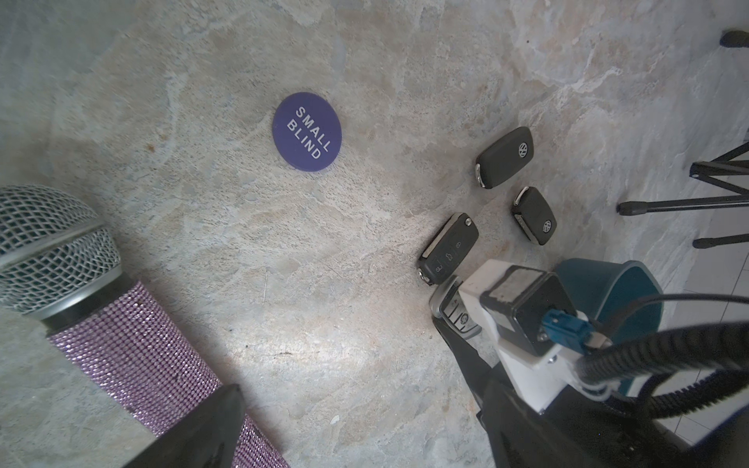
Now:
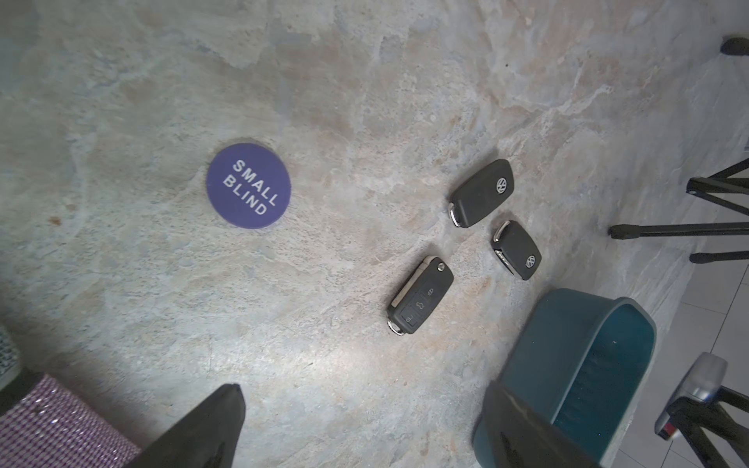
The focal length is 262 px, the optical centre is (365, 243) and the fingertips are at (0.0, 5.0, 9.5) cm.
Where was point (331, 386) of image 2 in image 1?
[366, 330]
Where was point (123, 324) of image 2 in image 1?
[196, 249]
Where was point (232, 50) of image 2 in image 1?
[299, 9]
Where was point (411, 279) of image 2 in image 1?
[440, 233]
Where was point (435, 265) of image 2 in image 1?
[462, 220]
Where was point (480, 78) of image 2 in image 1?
[504, 51]
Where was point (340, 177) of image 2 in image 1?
[382, 132]
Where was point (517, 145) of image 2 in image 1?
[535, 117]
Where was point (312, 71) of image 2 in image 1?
[363, 33]
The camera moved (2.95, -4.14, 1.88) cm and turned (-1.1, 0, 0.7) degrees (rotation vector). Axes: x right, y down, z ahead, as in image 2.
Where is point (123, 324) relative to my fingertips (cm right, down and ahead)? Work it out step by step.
In image 1: (196, 249)
Lens distortion: small
With the camera's turn undone = (196, 249) rotated by (1.1, 0, -0.7) degrees = (196, 246)
Shift in y = 246 - 324 = -78 px
Pixels from centre = 246 - 243 = 3 px
Depth = (focal length · move down - pixels from centre · move ahead) / shift = (262 · (-4.14) - 3 · 1.88) / (-78) = (-1084.68 - 5.64) / (-78) = -1090.32 / (-78) = 14.0 cm
Right of the camera ≈ -12.9 cm
Down from the camera ≈ 4.0 cm
Offset = (right, down, depth) - fingertips = (-12.9, 4.0, 14.0) - (0.0, 5.0, 9.5) = (-12.9, -1.0, 4.5) cm
Between the fingers? no
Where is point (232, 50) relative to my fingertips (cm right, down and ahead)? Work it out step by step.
In image 1: (299, 9)
Lens distortion: small
With the camera's turn undone = (299, 9) rotated by (1.1, 0, -0.7) degrees = (295, 1)
Shift in x = 295 - 232 = 63 px
Pixels from centre = 295 - 365 = -70 px
Depth = (focal length · move right - pixels from centre · move ahead) / shift = (262 · 2.95 - (-70) · 1.88) / 63 = (772.9 - (-131.6)) / 63 = 904.5 / 63 = 14.4 cm
Right of the camera ≈ -7.3 cm
Down from the camera ≈ -10.0 cm
Offset = (right, down, depth) - fingertips = (-7.3, -10.0, 14.4) - (0.0, 5.0, 9.5) = (-7.3, -15.0, 4.9) cm
Between the fingers? no
